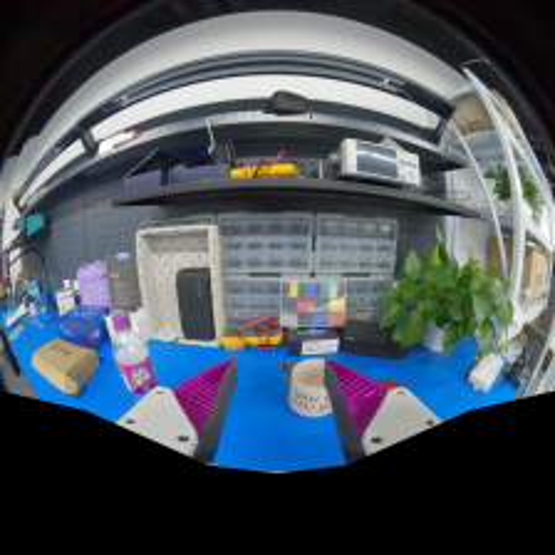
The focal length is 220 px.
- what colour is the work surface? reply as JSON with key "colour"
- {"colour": "blue"}
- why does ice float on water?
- Ice floats because it is less dense than liquid water.
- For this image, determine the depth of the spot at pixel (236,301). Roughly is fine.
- Approx. 67 cm
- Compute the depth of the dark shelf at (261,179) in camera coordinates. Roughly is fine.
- Approx. 45 cm
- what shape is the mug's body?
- The mug's body is roughly cylindrical.
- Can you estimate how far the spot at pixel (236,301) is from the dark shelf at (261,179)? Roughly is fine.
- Approx. 38 cm
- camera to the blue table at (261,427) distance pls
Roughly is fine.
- Approx. 32 cm
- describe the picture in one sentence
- A fisheye view of a workbench with a mug between two gripper fingers, a bottle, boxes and a leafy plant around it, and storage drawers and shelves of equipment behind.
